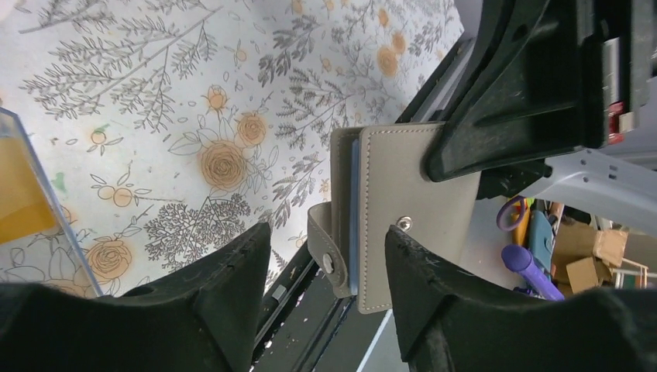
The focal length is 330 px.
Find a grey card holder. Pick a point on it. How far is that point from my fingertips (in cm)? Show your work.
Where the fingertips would meet: pixel (325, 231), depth ≈ 14.9 cm
Grey card holder: pixel (414, 203), depth ≈ 17.8 cm
Forward = object depth − fingertip depth = 17.8 − 14.9 = 2.9 cm
Right of the fingertips ≈ 4.7 cm
Down from the fingertips ≈ -1.1 cm
Distance = √(forward² + right² + down²) = √(2.9² + 4.7² + (-1.1)²) = 5.6 cm
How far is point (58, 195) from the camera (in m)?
0.204
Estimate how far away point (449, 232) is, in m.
0.192
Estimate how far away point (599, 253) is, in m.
2.582
